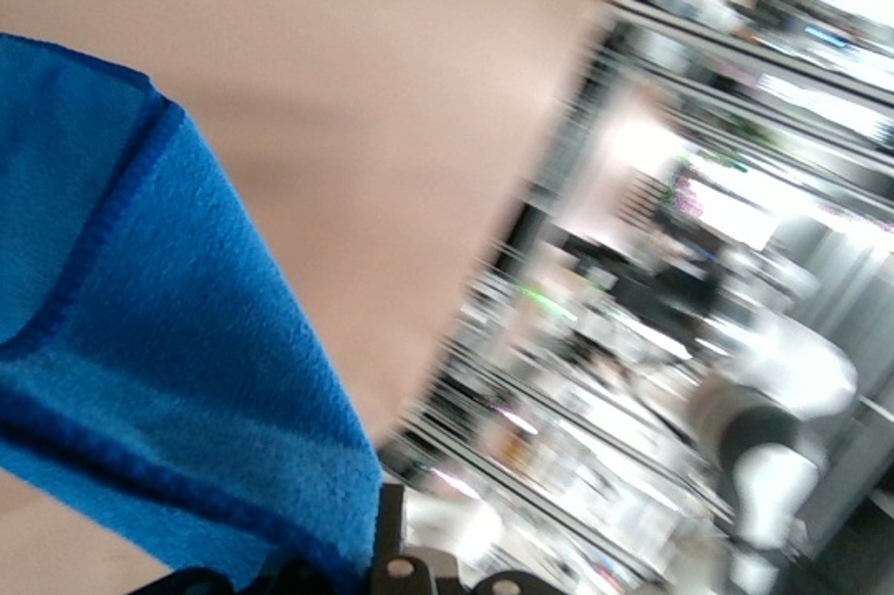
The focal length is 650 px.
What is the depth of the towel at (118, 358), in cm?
18.9
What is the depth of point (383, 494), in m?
0.15
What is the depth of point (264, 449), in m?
0.19
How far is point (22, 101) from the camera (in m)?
0.19
